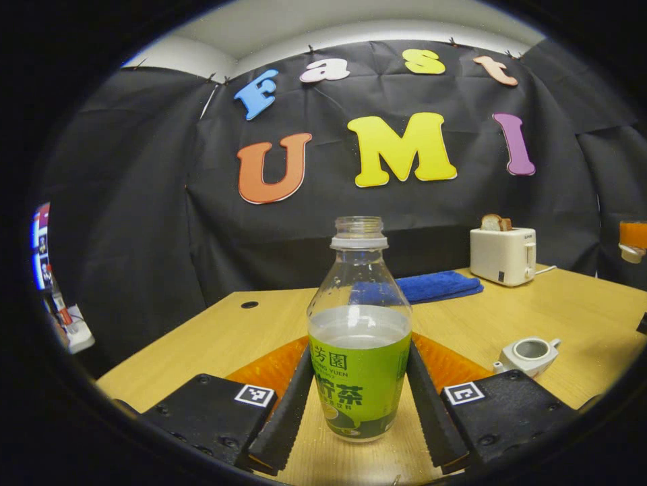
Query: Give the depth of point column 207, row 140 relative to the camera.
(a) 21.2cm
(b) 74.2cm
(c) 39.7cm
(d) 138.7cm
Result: b
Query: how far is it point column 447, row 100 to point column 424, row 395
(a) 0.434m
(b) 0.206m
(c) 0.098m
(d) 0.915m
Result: d
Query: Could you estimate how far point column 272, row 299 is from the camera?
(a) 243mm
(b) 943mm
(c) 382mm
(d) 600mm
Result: d
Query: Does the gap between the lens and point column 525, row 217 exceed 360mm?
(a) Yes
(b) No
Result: a
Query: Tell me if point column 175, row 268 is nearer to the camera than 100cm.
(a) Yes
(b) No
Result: a
